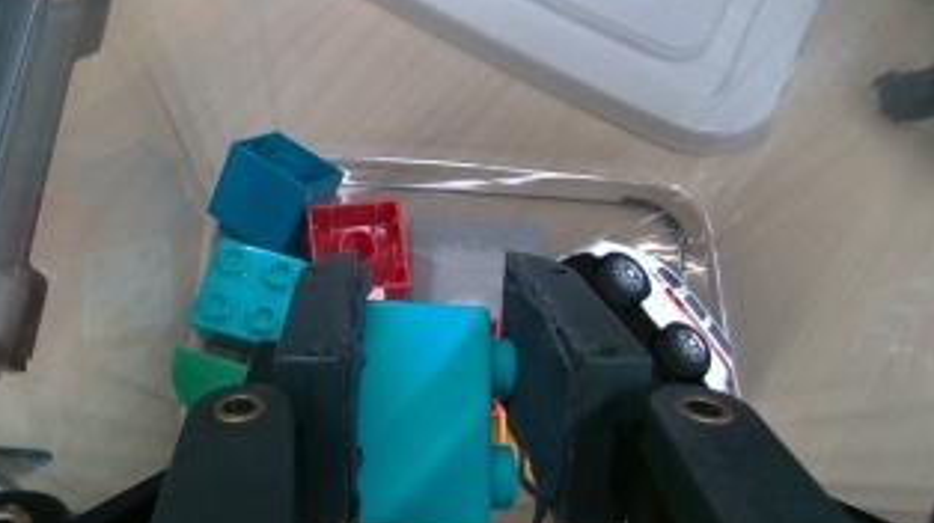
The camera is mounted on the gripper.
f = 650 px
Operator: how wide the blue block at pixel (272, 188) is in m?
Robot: 0.031 meters
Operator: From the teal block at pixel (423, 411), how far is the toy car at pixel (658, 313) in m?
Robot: 0.132 meters
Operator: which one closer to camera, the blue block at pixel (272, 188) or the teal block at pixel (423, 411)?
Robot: The teal block
